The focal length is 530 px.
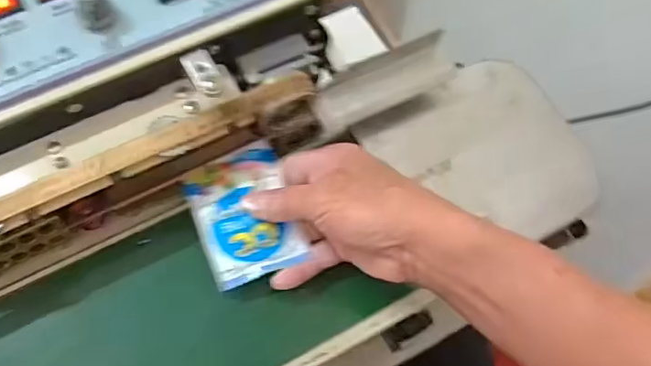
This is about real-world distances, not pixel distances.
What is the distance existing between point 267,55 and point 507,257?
8.24 inches

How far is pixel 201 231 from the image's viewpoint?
1.201ft

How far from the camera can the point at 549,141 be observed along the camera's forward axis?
478 millimetres

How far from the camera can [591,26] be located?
1117 mm

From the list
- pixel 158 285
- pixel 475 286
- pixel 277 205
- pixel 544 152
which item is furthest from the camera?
pixel 544 152

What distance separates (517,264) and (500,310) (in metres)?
0.029

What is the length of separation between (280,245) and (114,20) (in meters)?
0.186

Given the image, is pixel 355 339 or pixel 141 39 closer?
pixel 141 39

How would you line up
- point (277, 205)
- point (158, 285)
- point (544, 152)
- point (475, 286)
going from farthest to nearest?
point (544, 152)
point (158, 285)
point (277, 205)
point (475, 286)

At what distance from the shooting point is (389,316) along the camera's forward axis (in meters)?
0.392

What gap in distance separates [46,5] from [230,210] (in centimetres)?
18.2

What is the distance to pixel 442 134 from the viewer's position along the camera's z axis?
448 mm

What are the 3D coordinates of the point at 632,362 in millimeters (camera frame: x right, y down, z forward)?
(148, 90, 280)

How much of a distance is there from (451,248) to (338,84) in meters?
0.177

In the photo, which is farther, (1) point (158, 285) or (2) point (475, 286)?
(1) point (158, 285)

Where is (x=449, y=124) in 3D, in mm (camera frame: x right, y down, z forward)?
(96, -46, 451)

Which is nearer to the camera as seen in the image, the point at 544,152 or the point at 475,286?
the point at 475,286

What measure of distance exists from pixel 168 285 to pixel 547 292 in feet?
0.872

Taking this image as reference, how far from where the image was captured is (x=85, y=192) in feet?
1.045

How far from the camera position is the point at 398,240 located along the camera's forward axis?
0.316 metres

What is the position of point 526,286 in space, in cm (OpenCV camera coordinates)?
(10.4, 5.6, 29.6)

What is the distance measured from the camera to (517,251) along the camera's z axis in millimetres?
301

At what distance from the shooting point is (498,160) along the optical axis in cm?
46.0
